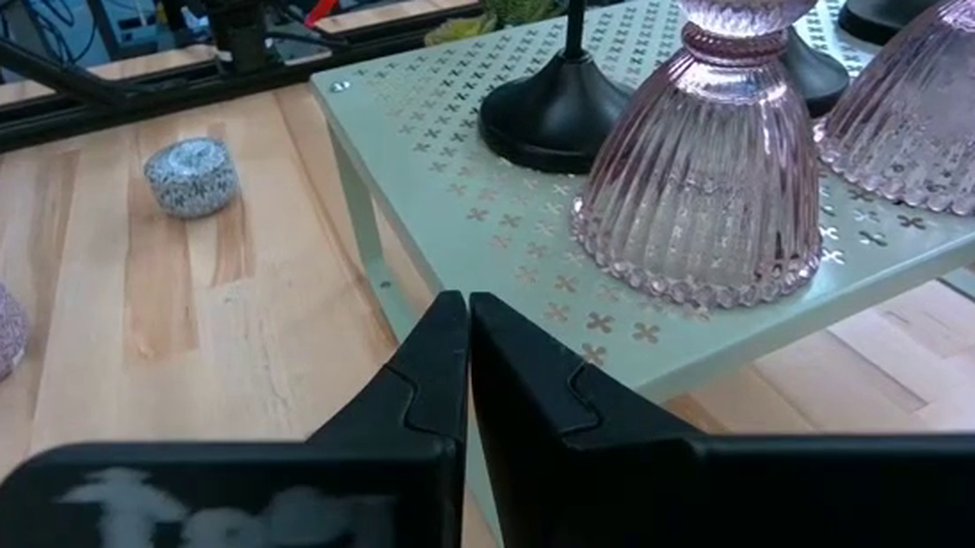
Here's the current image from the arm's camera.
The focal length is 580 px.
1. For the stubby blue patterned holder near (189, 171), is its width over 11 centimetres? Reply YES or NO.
NO
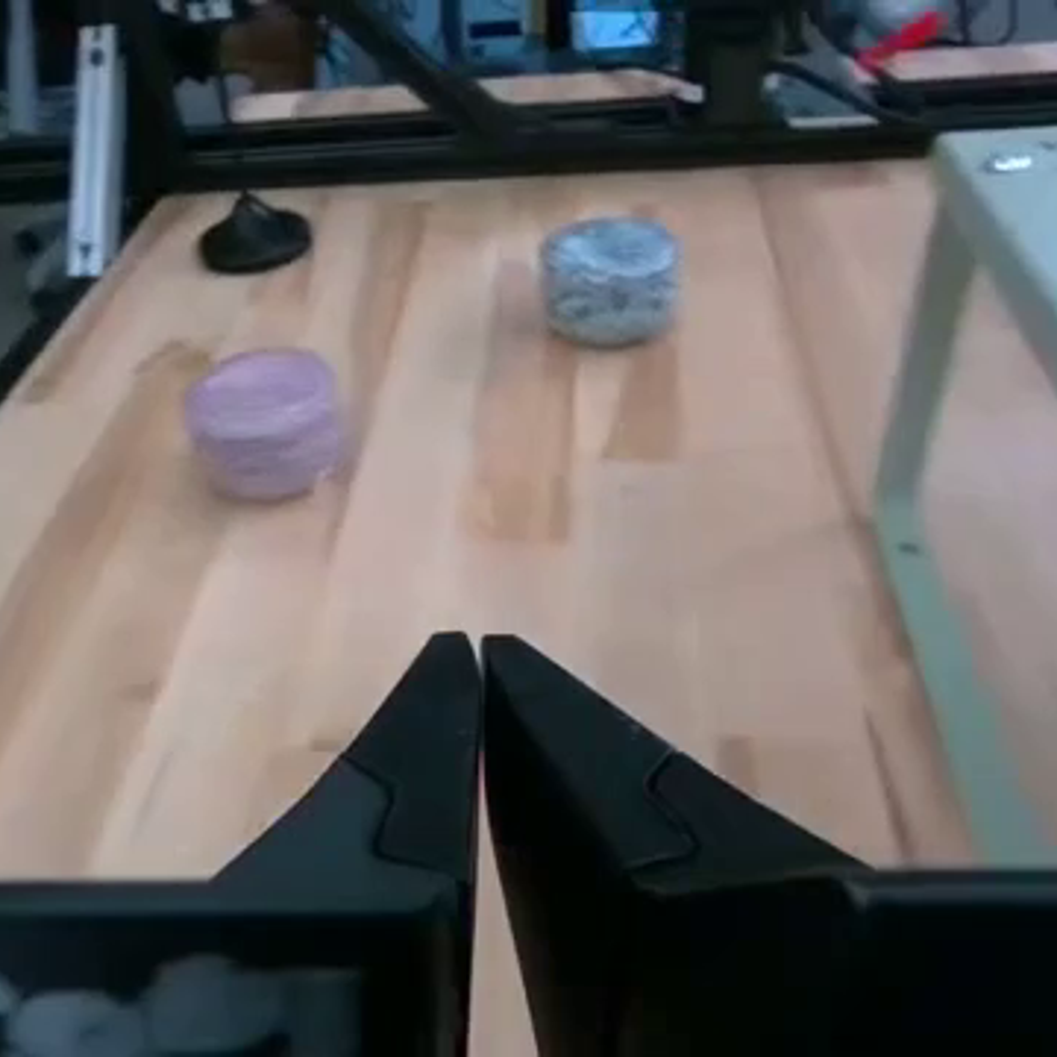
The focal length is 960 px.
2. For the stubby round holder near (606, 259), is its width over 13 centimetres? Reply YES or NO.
NO
